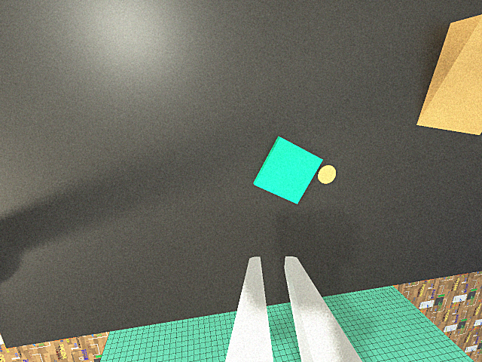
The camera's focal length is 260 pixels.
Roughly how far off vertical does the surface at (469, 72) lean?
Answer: 73 degrees
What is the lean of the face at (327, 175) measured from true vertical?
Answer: 90 degrees
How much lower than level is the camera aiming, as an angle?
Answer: 69 degrees
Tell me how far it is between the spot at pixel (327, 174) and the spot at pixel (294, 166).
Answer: 5.0 centimetres
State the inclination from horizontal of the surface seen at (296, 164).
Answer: 0 degrees
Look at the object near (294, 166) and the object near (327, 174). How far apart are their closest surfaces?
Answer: 0.7 centimetres
